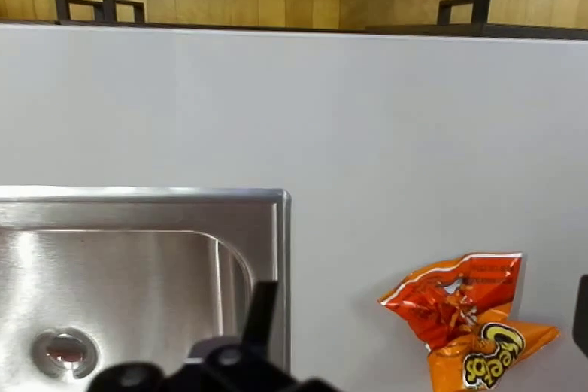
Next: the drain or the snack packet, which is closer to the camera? snack packet
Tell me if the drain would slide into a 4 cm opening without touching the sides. no
